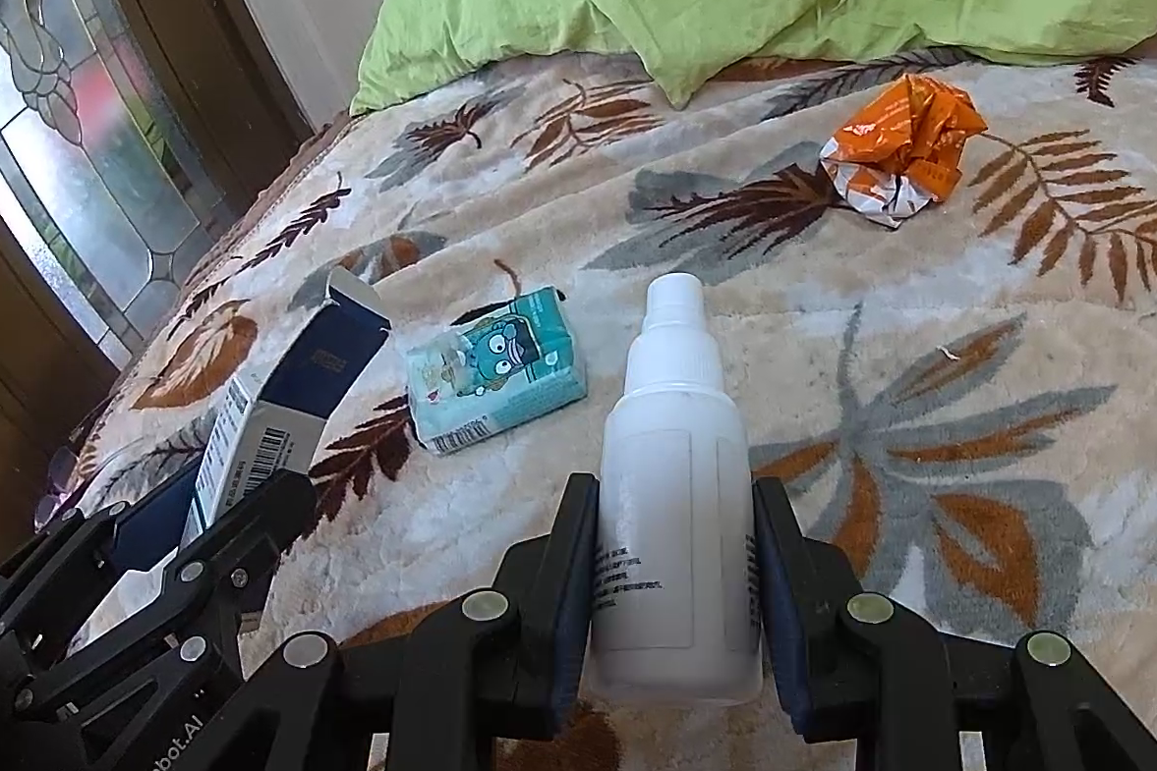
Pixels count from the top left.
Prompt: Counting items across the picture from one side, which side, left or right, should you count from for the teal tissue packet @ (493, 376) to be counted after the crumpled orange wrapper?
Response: right

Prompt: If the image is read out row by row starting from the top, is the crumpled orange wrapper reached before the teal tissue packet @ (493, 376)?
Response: yes

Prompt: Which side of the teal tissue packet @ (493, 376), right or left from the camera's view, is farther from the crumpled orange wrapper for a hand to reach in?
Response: left

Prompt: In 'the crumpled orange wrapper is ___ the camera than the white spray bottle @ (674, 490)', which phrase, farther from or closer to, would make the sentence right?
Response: farther from

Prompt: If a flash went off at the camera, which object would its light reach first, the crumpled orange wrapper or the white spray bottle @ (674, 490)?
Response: the white spray bottle

